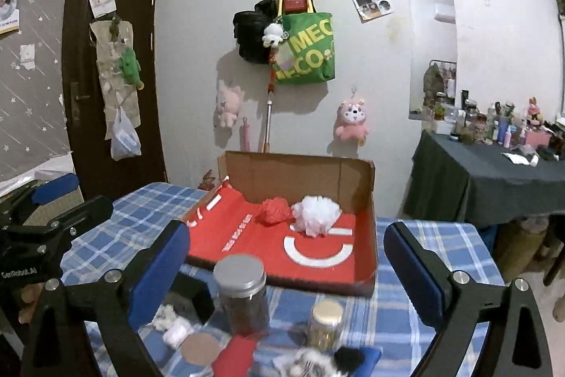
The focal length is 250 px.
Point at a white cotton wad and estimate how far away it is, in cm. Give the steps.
Pixel: (315, 214)
Endpoints: (300, 231), (326, 197)
Span in pixels = sqrt((326 - 300)**2 + (231 - 197)**2) = 43 px
Actual span ~ 8.8 cm
Depth = focal length * actual span / span in pixels = 250 * 8.8 / 43 = 51.2 cm
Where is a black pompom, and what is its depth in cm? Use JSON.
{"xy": [348, 359], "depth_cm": 20.4}
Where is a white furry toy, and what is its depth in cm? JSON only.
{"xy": [275, 35], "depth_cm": 113.4}
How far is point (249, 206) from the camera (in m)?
0.613
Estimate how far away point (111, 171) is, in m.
1.324
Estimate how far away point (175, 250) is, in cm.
9.1
